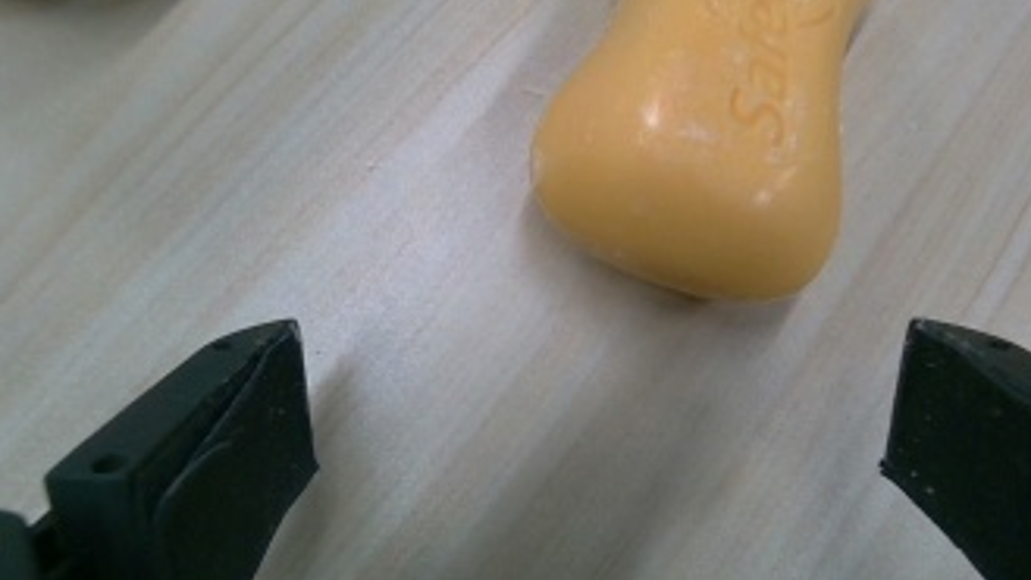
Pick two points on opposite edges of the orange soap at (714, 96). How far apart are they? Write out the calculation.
Actual size ≈ 4.1 cm
Edges: (580, 69), (838, 122)
Size in the image = √((838 − 580)² + (122 − 69)²) = 263 px
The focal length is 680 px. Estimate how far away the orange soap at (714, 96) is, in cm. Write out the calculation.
Depth = focal length × actual size ÷ size in the image = 680 × 4.1 ÷ 263 = 10.6 cm
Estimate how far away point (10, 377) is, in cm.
10.9
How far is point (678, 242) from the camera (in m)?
0.102
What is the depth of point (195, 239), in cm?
11.8
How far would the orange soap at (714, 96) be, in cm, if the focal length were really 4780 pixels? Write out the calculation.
Depth = focal length × actual size ÷ size in the image = 4780 × 4.1 ÷ 263 = 74.5 cm
